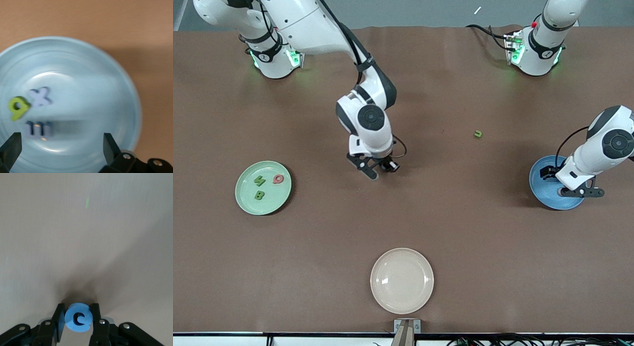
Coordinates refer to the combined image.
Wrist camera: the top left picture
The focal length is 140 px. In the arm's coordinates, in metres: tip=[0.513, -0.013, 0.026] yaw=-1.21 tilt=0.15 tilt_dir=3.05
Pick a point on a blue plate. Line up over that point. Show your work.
Blue plate: pixel (98, 65)
Spot straight below the gripper: (64, 128)
Offset right in the picture ≈ 0.042 m
Offset up in the picture ≈ 0.087 m
Picture right, in the arm's axes = (cos(yaw), sin(yaw)) = (cos(-1.21), sin(-1.21)) = (0.353, -0.936)
Picture up, in the arm's axes = (-sin(yaw), cos(yaw)) = (0.936, 0.353)
Move = offset right × picture right + offset up × picture up = 0.042 × (0.353, -0.936) + 0.087 × (0.936, 0.353) = (0.096, -0.009) m
New position = tip + move = (0.513, -0.013) + (0.096, -0.009) = (0.609, -0.022) m
Length of the move = √(0.096² + (-0.009)²) = 0.096 m
Lined up to begin with (within 0.02 m)? 0.096 ≥ 0.02, so no
